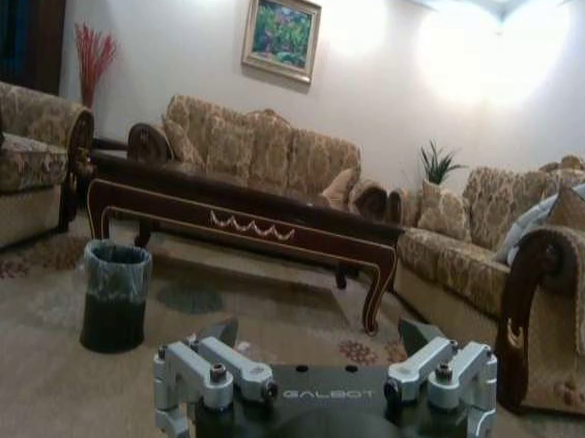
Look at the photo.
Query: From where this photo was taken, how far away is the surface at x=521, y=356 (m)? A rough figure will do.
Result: 1.4 metres
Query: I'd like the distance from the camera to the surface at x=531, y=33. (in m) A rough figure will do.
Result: 3.4 metres
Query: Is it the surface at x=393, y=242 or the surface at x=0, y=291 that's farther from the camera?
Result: the surface at x=393, y=242
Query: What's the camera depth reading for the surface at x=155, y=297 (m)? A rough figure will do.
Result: 1.7 metres
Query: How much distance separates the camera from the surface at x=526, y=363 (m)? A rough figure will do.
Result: 1.4 metres
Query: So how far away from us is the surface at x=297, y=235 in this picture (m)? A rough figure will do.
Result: 1.8 metres
